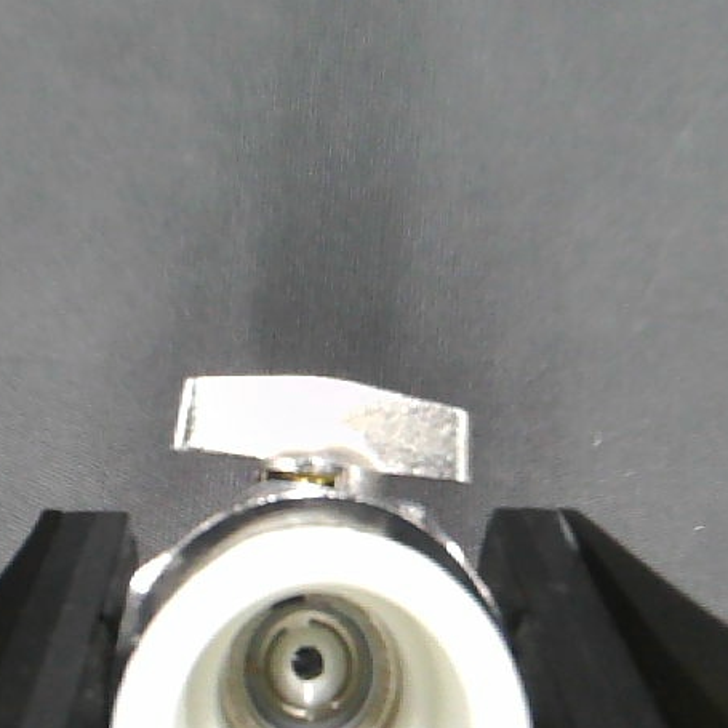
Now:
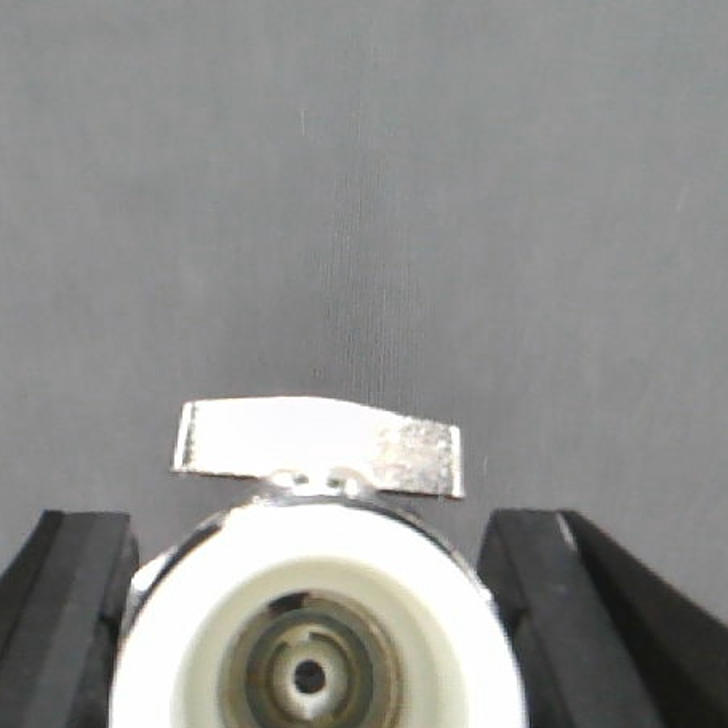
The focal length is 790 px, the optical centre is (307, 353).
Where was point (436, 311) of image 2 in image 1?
[533, 210]
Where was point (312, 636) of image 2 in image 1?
moved
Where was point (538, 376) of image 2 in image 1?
[671, 306]
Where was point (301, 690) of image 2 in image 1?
moved
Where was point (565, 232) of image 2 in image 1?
[720, 86]
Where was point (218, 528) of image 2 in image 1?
moved
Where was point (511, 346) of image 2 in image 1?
[636, 261]
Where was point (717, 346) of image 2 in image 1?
out of view
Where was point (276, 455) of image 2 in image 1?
moved
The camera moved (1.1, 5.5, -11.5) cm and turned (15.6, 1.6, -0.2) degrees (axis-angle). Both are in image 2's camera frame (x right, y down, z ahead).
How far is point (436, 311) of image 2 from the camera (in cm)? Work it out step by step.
In image 1: (533, 210)
Lens distortion: small
Without the rotation = (533, 210) rotated by (-15.6, -1.6, 0.2) degrees = (507, 428)
Shift in y = 428 - 311 = 117 px
Pixels from centre = 428 - 353 = 75 px
Depth = (focal length * move down - pixels from centre * move ahead) / shift = (790 * 5.5 - 75 * (-11.5)) / 117 = (4345 - (-862.5)) / 117 = 5207.5 / 117 = 44.5 cm
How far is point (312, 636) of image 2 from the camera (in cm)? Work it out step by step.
In image 1: it moved, so can't triangulate
Depth by eye ~ 10.5 cm
